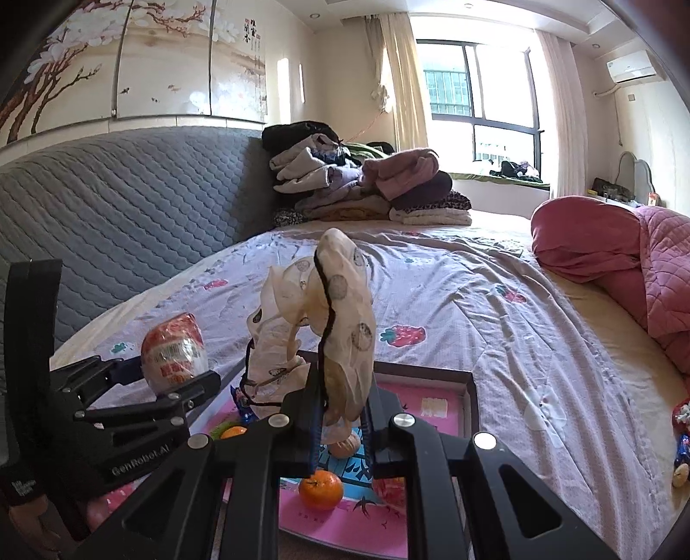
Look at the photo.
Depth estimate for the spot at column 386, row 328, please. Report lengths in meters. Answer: Approximately 0.43 metres.
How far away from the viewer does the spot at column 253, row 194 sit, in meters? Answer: Close to 1.17 metres.
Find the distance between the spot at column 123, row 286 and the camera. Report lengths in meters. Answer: Its depth is about 0.60 metres.
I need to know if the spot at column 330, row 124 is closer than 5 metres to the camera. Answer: yes
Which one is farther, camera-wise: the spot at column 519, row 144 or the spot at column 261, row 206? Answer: The spot at column 519, row 144, it's more distant.
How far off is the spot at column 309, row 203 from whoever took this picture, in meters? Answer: Its depth is about 1.26 metres.
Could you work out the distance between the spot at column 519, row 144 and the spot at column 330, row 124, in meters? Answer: Roughly 2.34 metres in a straight line.
